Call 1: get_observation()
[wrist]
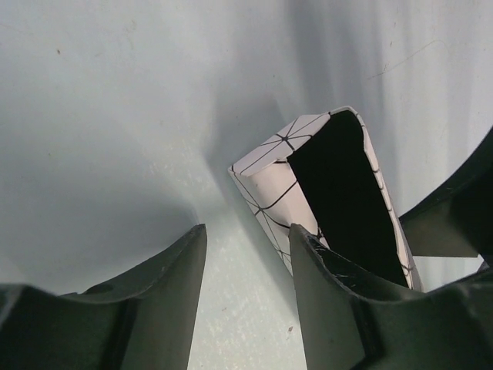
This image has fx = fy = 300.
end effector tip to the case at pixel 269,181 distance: 2.7 centimetres
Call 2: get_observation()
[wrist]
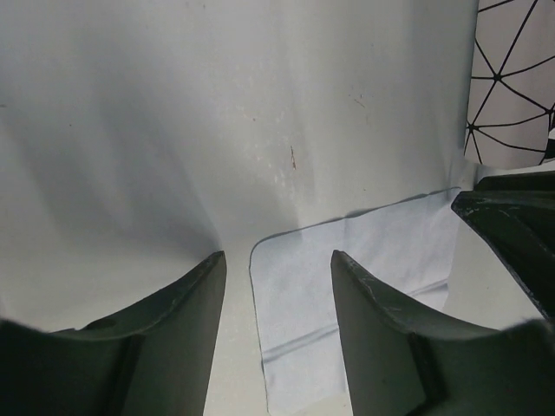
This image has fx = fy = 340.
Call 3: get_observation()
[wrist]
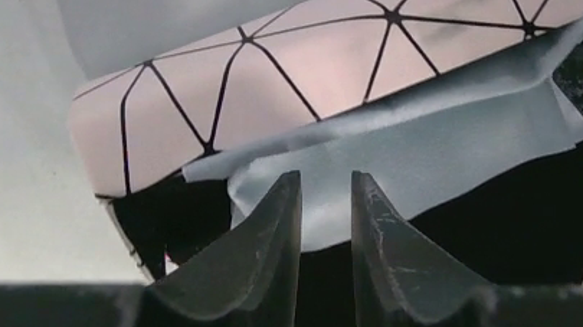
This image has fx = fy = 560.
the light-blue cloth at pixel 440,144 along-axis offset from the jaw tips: 1.8 centimetres
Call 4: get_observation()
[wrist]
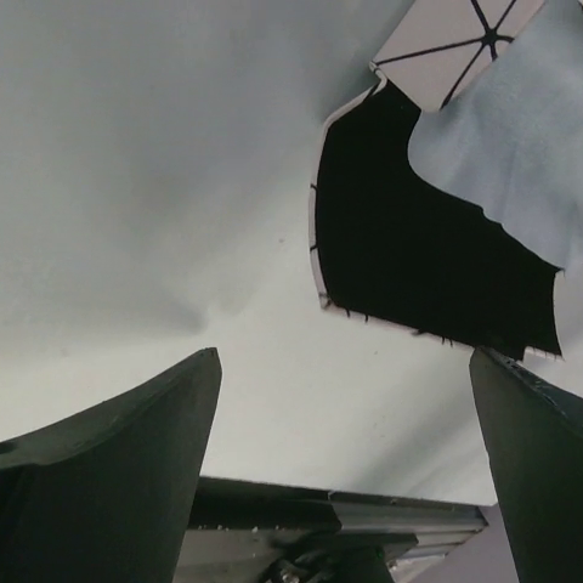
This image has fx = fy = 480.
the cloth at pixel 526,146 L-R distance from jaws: right 6.6 centimetres
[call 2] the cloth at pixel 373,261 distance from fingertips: 7.3 centimetres
